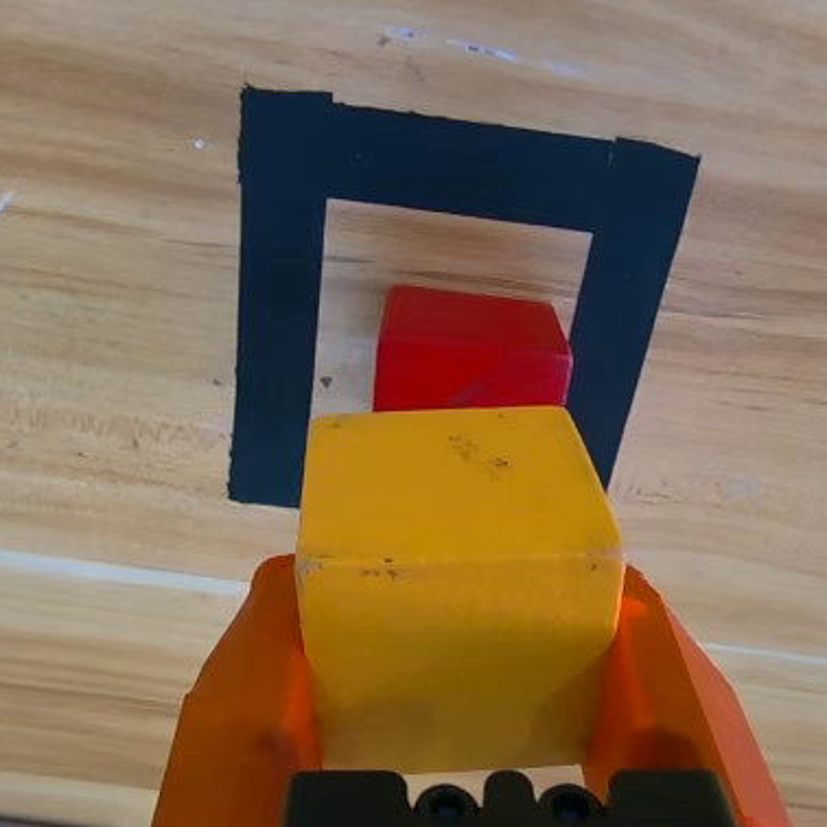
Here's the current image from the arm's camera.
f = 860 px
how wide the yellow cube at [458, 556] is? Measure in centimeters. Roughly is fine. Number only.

4

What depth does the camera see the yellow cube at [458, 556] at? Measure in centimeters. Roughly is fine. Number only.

11

